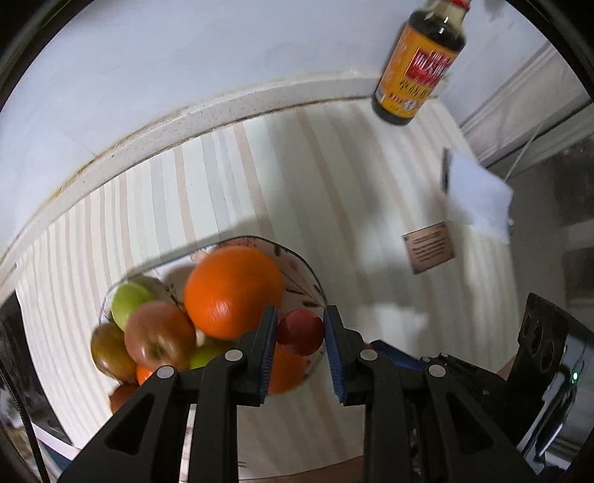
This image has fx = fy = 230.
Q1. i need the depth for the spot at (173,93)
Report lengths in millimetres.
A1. roughly 175 mm

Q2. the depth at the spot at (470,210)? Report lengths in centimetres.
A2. roughly 23.8 cm

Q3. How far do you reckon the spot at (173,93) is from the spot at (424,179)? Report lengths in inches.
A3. roughly 12.7 in

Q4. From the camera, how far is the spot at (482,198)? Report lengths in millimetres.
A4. roughly 236 mm

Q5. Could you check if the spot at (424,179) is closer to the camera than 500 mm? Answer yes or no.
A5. yes

